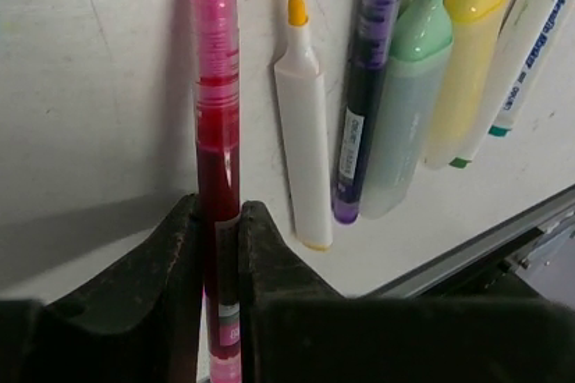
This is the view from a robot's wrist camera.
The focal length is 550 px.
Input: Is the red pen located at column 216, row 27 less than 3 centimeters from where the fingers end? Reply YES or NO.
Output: NO.
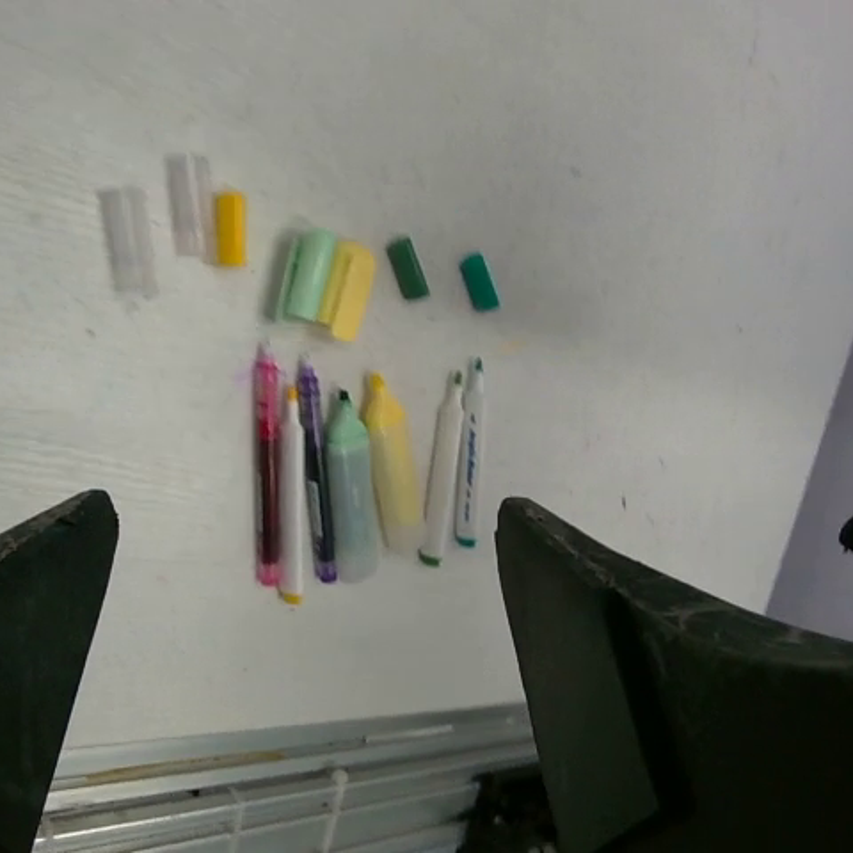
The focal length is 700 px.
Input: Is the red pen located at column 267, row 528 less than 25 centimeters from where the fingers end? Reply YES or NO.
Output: YES.
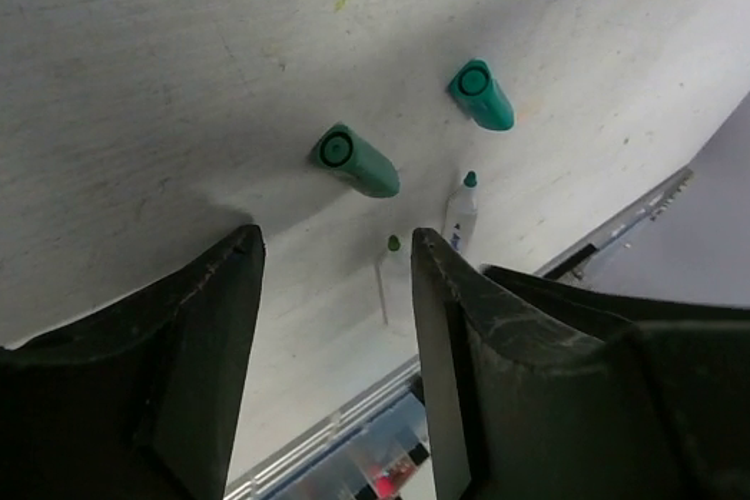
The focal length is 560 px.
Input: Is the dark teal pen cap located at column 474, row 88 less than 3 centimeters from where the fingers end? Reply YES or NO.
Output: NO.
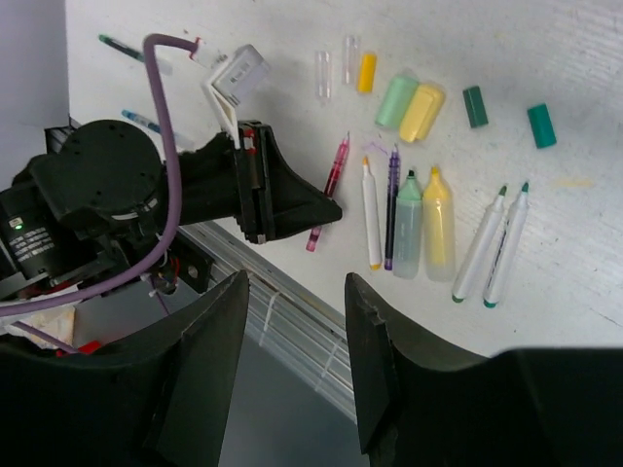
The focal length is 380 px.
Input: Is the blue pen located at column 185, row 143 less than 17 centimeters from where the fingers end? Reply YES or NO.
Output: NO.
